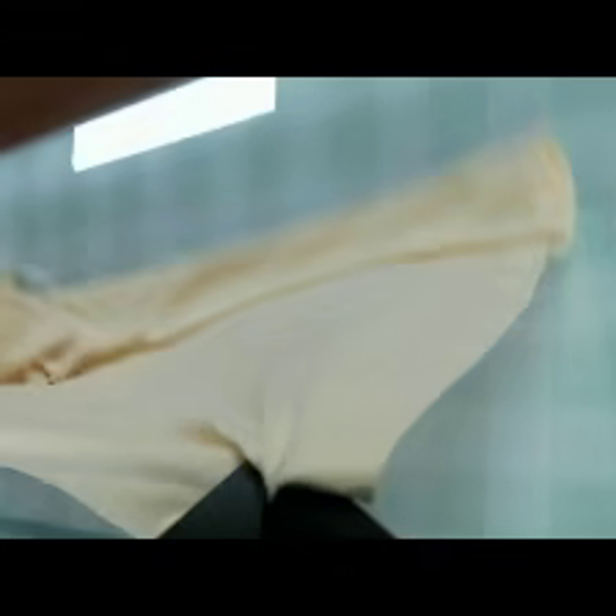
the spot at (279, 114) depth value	51.9 cm
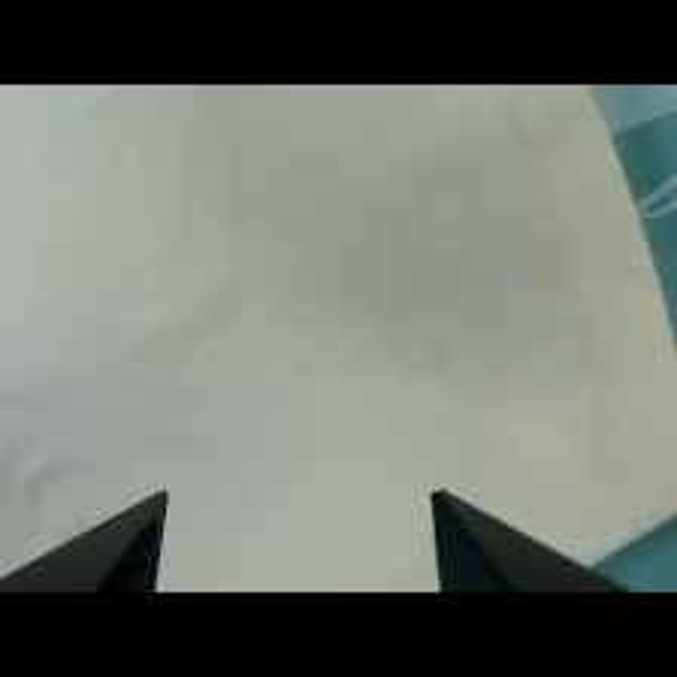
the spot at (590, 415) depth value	21.0 cm
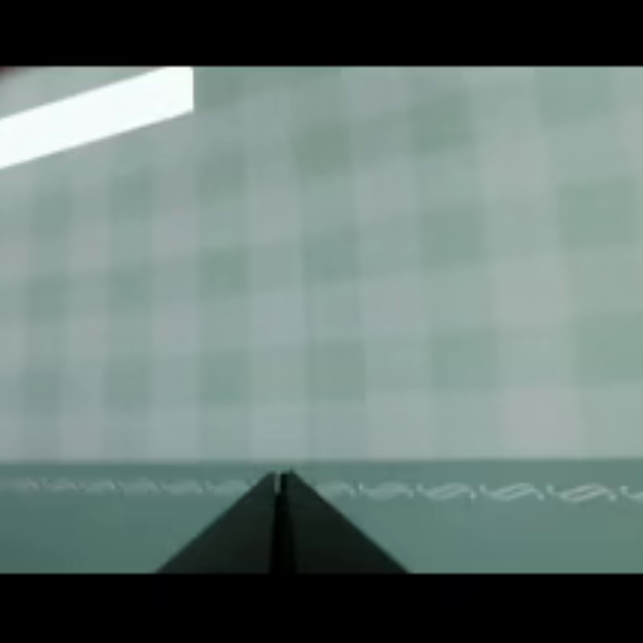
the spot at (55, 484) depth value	49.5 cm
